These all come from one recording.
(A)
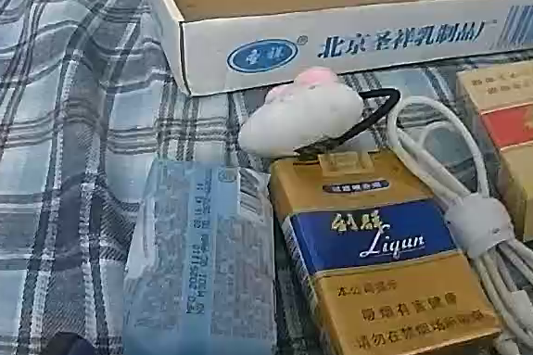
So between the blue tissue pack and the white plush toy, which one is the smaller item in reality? The white plush toy
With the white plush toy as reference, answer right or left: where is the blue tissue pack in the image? Left
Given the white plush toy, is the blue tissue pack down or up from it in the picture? Down
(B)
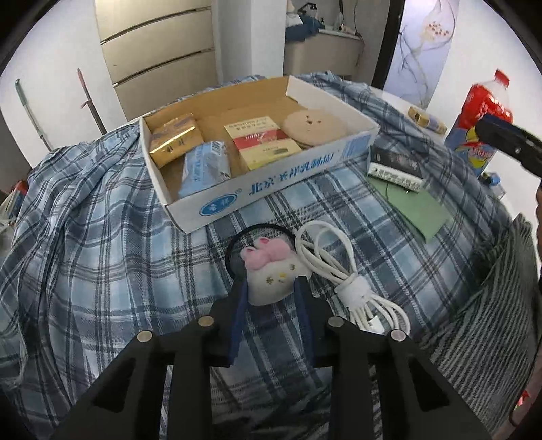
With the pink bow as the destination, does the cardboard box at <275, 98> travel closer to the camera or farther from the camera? Closer
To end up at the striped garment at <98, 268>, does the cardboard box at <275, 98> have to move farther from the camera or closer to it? Closer
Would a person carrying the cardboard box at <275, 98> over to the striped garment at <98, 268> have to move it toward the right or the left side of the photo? Left
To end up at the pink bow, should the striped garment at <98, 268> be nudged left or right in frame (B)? Right
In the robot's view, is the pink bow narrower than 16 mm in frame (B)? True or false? False
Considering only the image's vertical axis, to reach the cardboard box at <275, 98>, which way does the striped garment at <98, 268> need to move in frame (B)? Up
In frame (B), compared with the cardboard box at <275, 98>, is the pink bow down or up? Down
